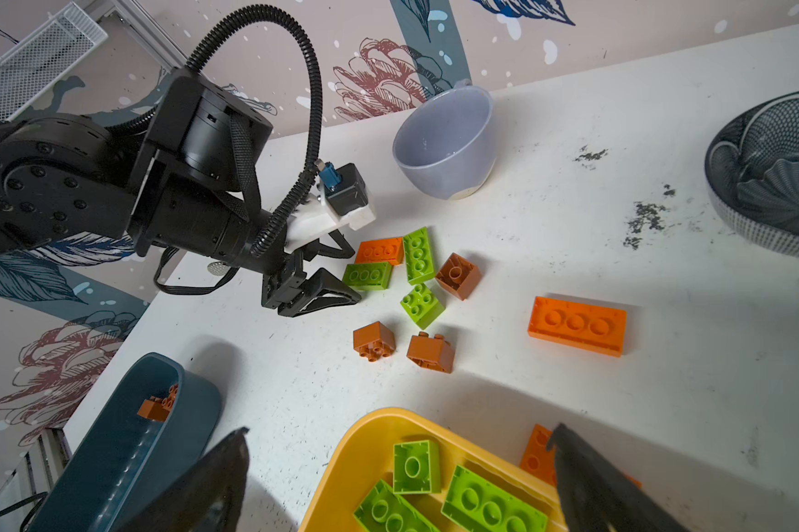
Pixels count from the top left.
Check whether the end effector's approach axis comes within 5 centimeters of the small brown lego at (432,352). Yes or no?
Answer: No
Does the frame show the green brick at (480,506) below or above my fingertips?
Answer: Below
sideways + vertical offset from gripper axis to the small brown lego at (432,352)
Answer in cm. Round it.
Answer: right 3, then down 9
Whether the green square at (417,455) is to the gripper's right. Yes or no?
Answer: Yes
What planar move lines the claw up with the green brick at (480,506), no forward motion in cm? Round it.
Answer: right 6, then down 15
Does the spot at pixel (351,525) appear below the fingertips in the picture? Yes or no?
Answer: Yes
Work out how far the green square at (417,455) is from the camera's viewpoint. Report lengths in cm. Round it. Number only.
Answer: 24
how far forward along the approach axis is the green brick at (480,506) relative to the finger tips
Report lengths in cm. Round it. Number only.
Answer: 6
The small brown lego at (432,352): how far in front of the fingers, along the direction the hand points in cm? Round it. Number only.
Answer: 14
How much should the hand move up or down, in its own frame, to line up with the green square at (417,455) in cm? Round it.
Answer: down 14
